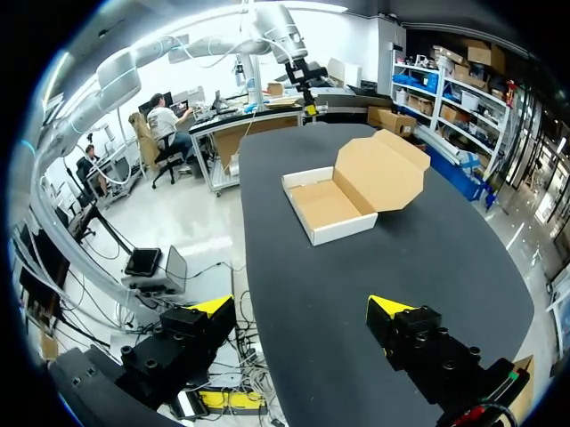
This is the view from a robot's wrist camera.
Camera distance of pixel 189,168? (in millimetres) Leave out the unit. 2078
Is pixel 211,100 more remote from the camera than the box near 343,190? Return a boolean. True
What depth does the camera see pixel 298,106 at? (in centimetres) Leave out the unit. 133.9
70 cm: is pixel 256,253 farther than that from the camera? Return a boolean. False
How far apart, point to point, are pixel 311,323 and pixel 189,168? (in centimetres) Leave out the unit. 250.9
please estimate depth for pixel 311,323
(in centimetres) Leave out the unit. 25.9
